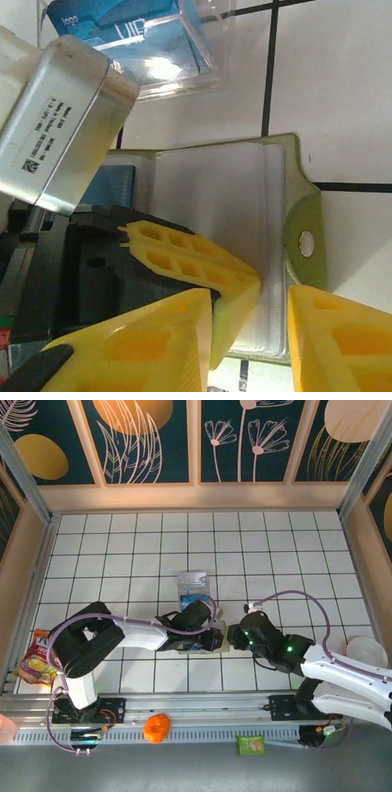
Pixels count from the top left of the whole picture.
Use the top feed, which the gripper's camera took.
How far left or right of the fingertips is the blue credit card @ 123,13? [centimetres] 6.5 cm left
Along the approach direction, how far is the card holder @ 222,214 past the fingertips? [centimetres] 8.4 cm
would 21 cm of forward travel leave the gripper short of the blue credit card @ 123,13 no
